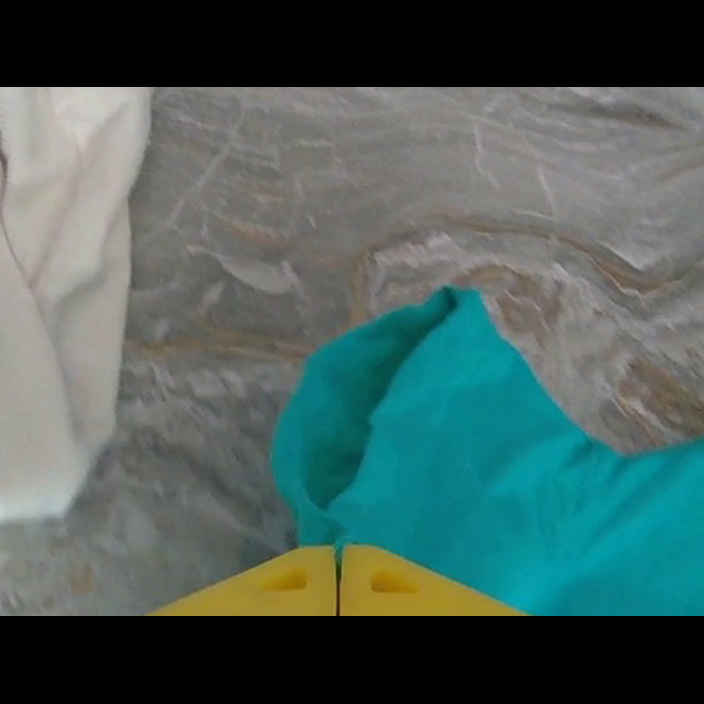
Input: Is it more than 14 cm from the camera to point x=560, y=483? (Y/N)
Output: Y
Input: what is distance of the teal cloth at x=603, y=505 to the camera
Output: 24.7 cm
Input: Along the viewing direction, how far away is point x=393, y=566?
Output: 8.4 cm
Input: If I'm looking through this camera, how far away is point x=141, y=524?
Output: 22.5 cm
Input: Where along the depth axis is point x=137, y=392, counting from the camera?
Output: 24.1 cm
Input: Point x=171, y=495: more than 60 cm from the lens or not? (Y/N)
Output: N
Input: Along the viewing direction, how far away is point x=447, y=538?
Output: 22.7 cm
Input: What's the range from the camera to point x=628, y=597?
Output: 24.2 cm
